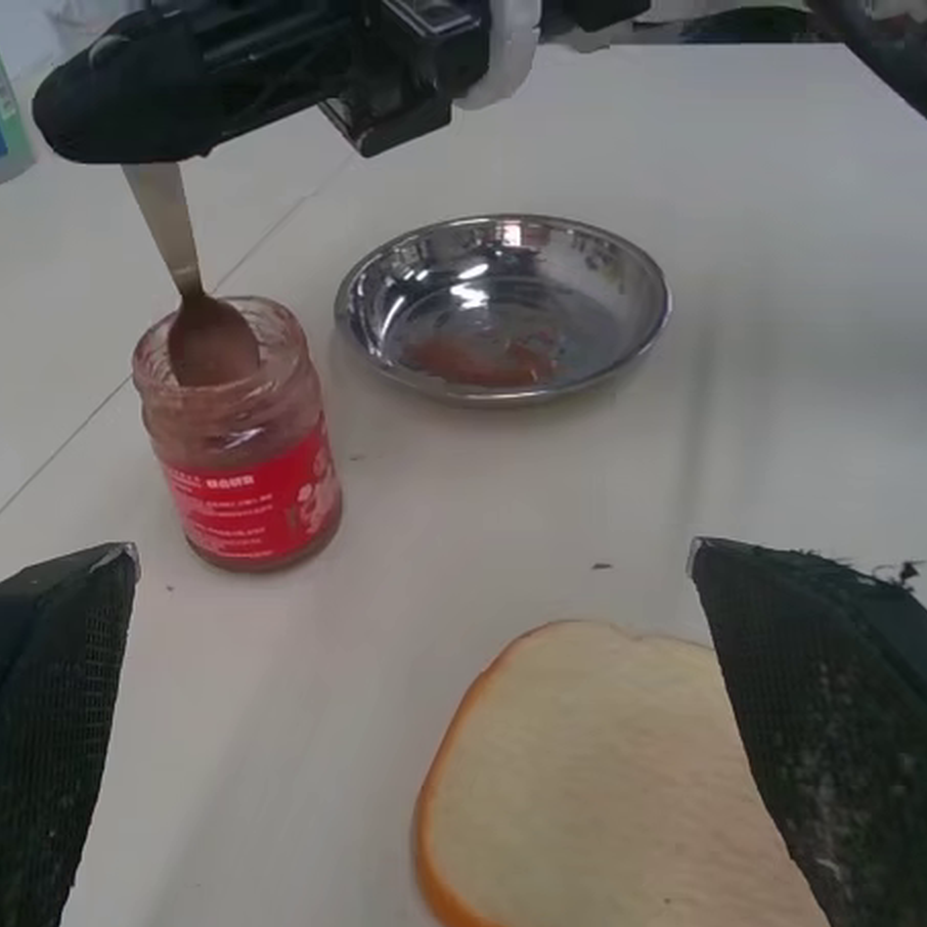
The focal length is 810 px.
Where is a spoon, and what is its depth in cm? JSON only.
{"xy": [213, 348], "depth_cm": 23.5}
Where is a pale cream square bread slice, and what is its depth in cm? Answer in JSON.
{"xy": [600, 844], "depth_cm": 18.8}
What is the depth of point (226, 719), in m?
0.24
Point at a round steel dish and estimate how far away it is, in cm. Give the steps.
Location: (492, 307)
Opposite edges: (336, 310), (670, 310)
Apparent span = 670 - 336 = 334 px
Physical span ~ 13.7 cm
Distance from the camera = focal length * physical span / apparent span = 810 * 13.7 / 334 = 33.2 cm
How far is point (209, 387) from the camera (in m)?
0.23
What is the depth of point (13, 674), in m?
0.07
